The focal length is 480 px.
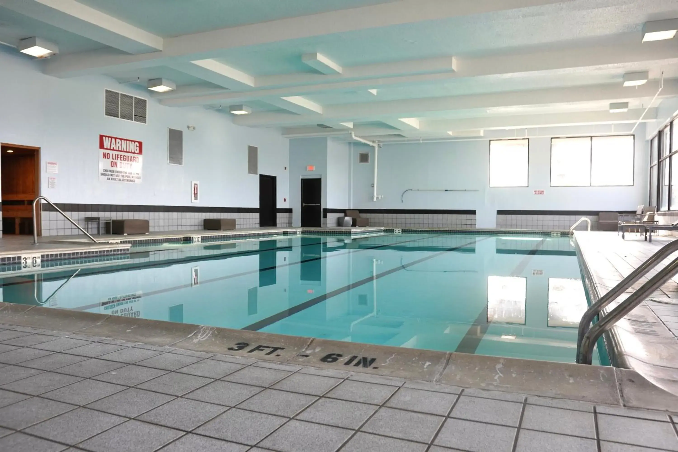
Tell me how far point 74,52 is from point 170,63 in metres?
1.82

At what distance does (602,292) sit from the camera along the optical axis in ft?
10.8

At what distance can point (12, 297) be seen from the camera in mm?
4035

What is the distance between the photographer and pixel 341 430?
4.41 ft

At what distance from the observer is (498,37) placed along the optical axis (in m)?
6.81

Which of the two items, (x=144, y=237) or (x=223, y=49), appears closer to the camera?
(x=223, y=49)

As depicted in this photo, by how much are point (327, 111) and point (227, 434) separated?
10.8 m

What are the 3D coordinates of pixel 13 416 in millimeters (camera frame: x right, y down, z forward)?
(-957, 561, 1419)

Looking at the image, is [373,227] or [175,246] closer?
[175,246]

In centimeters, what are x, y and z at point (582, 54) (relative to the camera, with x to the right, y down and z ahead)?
(374, -264, 740)

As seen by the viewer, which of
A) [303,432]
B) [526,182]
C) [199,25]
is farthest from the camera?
[526,182]

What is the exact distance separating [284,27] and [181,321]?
4.44 meters

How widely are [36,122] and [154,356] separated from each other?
313 inches

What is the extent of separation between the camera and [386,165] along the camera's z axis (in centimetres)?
1655

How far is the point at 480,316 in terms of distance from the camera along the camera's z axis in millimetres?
3619

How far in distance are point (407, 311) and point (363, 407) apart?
92.2 inches

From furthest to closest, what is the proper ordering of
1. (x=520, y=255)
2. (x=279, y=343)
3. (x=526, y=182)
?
1. (x=526, y=182)
2. (x=520, y=255)
3. (x=279, y=343)

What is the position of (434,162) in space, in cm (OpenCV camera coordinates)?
(316, -209, 1591)

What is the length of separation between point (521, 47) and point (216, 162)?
7.87 metres

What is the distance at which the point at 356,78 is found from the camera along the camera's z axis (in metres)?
8.29

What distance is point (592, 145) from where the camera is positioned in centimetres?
1418

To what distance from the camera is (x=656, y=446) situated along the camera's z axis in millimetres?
1211

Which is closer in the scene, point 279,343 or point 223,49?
point 279,343
